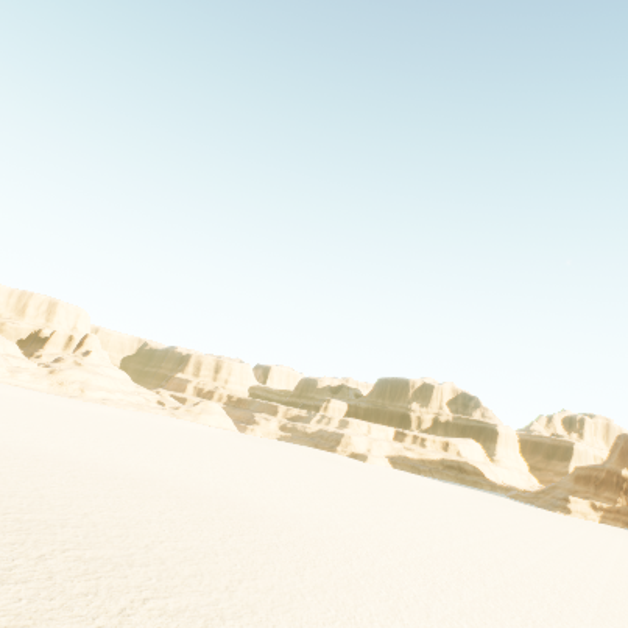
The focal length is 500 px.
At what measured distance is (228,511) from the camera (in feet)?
78.6

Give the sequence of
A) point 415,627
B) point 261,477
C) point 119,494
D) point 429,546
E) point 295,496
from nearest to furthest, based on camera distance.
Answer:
1. point 415,627
2. point 119,494
3. point 429,546
4. point 295,496
5. point 261,477

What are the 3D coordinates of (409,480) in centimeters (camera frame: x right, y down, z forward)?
(1451, 2622, 7561)

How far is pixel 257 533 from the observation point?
20927 mm

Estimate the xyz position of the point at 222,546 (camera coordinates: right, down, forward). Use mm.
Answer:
(-3475, 8815, 17743)

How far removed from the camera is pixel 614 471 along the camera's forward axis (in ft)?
260

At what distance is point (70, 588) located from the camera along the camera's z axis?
440 inches

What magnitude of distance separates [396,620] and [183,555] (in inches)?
278

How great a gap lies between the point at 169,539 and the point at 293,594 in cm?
528

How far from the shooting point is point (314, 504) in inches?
1286

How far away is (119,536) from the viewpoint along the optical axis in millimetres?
15968

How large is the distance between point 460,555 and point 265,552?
13615mm

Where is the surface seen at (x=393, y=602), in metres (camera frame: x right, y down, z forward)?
(2.64, 9.74, 15.95)

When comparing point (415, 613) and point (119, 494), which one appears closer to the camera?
point (415, 613)

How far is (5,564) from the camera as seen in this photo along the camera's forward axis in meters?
11.6

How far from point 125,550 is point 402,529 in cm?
2094

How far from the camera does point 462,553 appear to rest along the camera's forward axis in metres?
27.2

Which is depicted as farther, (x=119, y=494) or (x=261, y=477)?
(x=261, y=477)

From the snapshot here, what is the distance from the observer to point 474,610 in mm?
17233

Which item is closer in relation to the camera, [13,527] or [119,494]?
[13,527]

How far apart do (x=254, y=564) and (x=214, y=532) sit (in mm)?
3678

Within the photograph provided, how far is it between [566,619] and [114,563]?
56.2ft

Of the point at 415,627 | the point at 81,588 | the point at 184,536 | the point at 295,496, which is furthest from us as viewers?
the point at 295,496
